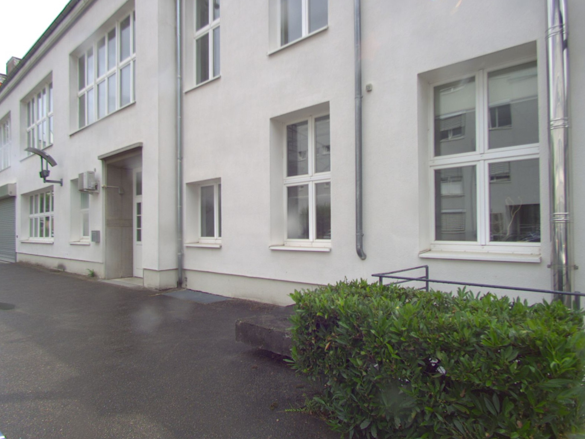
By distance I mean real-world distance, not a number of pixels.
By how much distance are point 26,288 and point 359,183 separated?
30.6ft

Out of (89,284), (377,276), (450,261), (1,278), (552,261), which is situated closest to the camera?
(552,261)

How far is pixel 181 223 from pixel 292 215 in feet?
9.75

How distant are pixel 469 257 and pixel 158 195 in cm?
652

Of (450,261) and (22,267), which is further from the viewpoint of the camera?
(22,267)

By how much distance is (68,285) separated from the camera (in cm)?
1008

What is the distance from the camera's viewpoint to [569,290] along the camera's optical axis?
4.09 m

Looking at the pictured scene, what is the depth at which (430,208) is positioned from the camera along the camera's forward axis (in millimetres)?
5405

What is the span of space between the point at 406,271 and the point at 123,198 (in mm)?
8741

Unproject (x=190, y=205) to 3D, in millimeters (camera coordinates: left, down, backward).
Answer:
(2459, -341, -8840)

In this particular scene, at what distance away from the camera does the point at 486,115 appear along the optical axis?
16.8 feet

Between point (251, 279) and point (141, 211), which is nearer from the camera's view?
point (251, 279)

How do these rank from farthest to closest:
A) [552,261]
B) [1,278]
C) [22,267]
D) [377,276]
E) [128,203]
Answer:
[22,267]
[1,278]
[128,203]
[377,276]
[552,261]

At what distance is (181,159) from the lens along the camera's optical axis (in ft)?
29.1

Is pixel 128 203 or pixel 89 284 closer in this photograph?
pixel 89 284

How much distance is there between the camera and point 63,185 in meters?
12.8

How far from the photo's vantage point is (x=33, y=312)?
16030 mm

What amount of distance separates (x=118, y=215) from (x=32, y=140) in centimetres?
931

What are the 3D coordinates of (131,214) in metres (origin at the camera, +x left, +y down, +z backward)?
(4.89, -0.16, -11.04)

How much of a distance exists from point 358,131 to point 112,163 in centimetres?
762

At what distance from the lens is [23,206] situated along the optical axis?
1661 centimetres

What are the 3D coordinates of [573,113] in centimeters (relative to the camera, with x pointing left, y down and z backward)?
(-287, -106, -409)

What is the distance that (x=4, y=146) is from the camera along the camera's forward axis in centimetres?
1997
